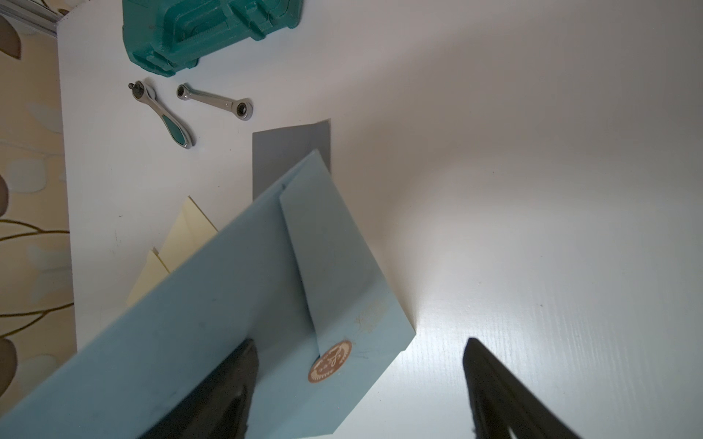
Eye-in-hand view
If an ultrasonic sensor beside the lens pinged both, which echo would return first: the round seal or the light blue envelope? The light blue envelope
Suppose the photo fades out column by column, beginning on the left. Is the light blue envelope gone before the middle of the picture? Yes
If you set aside whichever of the light blue envelope and the round seal is farther from the camera, is the round seal what remains? No
Starting from the centre of the picture, which direction leads toward the light blue envelope, right or left? Left
